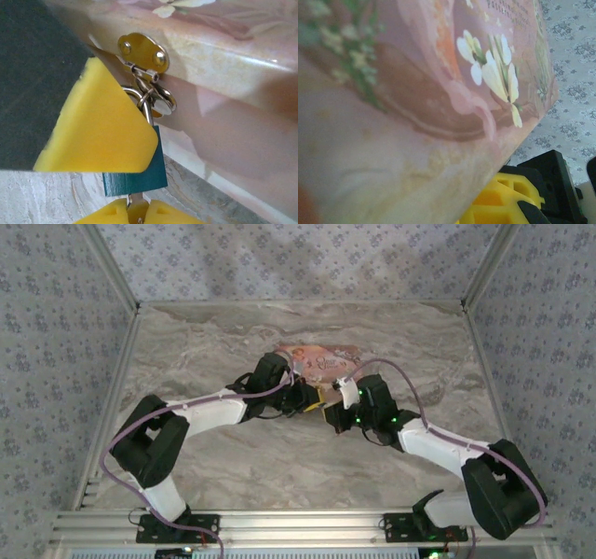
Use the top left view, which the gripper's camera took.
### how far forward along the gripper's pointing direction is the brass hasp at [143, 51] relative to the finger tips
about 0.5 inches

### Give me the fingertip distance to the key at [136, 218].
about 0.5 inches

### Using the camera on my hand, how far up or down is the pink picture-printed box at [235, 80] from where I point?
up 2.3 inches

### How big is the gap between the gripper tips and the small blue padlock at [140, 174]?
about 0.8 inches

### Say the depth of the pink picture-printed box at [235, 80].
about 2.4 inches

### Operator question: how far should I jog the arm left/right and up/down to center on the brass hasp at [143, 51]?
right 0.1 inches / up 2.5 inches

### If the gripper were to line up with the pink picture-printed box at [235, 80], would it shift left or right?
right

